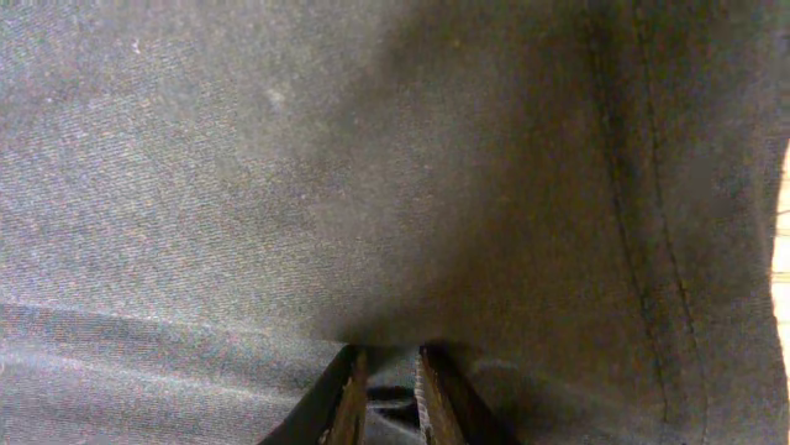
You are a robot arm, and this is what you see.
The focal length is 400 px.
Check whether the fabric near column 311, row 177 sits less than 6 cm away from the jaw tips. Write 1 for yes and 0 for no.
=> 1
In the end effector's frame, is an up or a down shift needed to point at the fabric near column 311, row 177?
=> up
